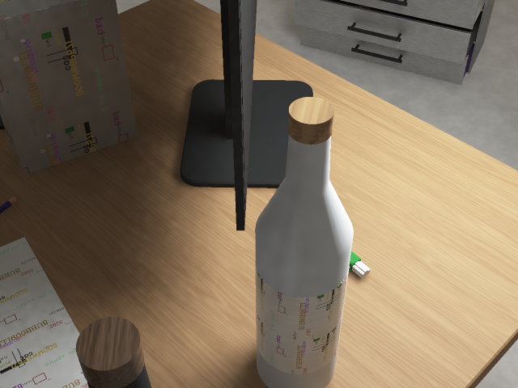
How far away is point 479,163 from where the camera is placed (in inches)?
34.33

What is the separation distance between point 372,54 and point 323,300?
5.312ft

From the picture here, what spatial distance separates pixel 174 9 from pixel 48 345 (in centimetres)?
66.8

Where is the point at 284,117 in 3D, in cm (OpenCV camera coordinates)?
(3.4, -10.3, 92.6)

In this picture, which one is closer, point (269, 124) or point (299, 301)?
point (299, 301)

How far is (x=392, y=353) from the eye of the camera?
2.199ft

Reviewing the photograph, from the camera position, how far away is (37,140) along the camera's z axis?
83.6 centimetres

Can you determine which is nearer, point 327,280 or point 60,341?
point 327,280

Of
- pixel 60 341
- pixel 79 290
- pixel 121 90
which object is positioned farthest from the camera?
pixel 121 90

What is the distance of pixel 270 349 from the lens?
598 mm

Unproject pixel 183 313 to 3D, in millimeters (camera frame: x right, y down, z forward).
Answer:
(-77, 122, 706)

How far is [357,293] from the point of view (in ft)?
2.37

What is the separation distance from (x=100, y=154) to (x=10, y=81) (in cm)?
15.7

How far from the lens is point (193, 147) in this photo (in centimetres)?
88.1

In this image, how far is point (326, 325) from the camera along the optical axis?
56.8 cm

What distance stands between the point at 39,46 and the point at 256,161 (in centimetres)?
28.7

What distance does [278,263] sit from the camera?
0.51 m
